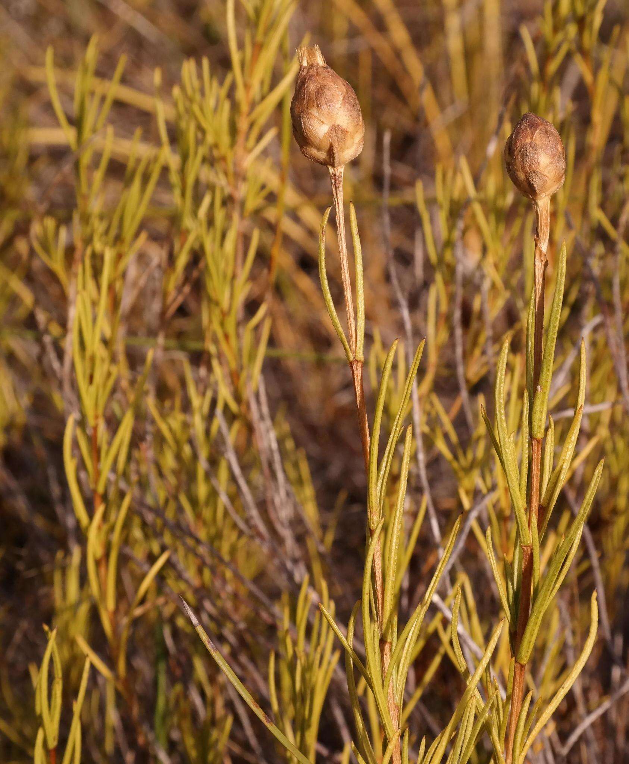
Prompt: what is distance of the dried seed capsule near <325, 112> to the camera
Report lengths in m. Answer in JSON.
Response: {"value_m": 0.170}

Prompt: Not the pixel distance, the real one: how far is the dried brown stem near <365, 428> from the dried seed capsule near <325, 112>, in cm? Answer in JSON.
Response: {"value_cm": 5.2}

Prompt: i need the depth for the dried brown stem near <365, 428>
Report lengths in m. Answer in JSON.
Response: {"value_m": 0.178}

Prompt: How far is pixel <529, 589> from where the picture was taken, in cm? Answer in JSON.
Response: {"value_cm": 18.4}

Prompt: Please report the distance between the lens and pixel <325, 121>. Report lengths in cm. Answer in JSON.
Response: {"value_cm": 17.0}

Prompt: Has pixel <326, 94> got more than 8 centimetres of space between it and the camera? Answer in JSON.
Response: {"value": true}

